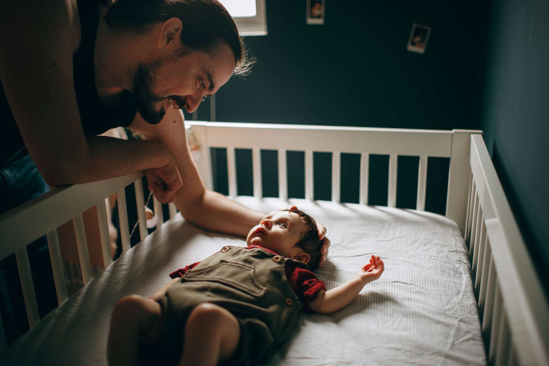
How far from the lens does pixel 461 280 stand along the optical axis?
3.82ft

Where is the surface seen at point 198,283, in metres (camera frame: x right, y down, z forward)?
(-0.17, 0.22, 0.94)

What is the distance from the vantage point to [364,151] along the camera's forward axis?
1667 mm

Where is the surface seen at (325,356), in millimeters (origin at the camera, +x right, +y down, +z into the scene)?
(107, 365, 897)

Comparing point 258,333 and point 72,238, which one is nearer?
point 258,333

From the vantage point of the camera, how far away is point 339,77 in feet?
7.07

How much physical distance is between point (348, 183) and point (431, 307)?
1.29 meters

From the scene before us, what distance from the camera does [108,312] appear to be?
106cm

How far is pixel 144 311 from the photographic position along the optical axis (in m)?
0.83

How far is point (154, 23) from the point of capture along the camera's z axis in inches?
40.0

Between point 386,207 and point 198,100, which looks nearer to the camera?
point 198,100

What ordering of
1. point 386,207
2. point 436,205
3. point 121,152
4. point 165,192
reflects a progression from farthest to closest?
point 436,205 → point 386,207 → point 165,192 → point 121,152

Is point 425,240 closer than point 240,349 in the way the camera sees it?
No

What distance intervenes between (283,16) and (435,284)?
1558mm

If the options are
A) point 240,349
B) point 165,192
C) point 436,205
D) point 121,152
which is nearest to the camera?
point 240,349

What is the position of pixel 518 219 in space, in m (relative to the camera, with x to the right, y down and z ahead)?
(0.61, 0.09, 1.06)

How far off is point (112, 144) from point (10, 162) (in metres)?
0.32

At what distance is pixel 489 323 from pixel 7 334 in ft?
4.46

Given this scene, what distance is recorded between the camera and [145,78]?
1.08m

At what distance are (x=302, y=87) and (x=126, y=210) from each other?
3.96 feet

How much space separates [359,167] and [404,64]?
0.55m

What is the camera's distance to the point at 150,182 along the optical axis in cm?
136

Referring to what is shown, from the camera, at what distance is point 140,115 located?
1.20 meters
